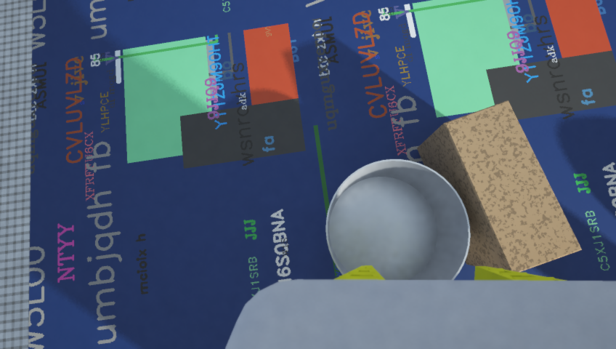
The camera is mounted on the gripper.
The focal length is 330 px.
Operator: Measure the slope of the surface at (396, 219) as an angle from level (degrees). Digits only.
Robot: 0
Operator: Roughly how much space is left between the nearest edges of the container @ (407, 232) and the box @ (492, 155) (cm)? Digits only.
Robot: 0.7
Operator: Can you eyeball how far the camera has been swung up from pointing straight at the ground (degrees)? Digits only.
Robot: 10
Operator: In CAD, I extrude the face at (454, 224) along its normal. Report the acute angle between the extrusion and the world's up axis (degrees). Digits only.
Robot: 89
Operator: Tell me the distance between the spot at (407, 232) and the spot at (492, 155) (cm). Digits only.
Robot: 9.9
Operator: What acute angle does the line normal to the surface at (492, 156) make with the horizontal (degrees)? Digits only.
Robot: 90
